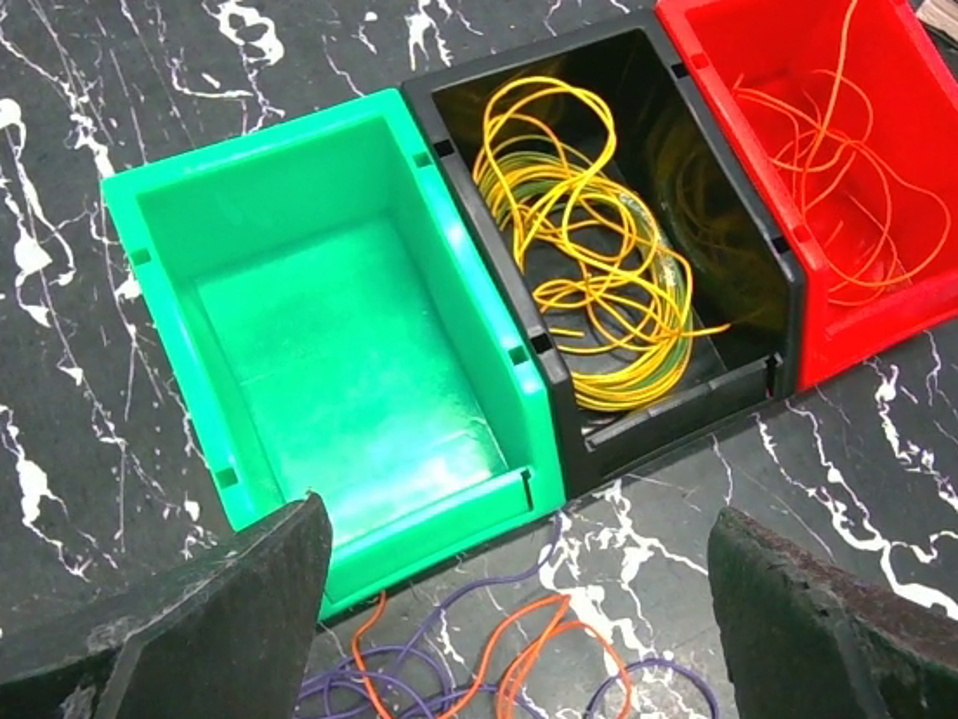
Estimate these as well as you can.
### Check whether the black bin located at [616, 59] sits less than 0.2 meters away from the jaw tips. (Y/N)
N

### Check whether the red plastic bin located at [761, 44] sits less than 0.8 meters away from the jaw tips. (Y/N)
Y

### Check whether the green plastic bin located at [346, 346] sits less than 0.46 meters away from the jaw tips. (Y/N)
Y

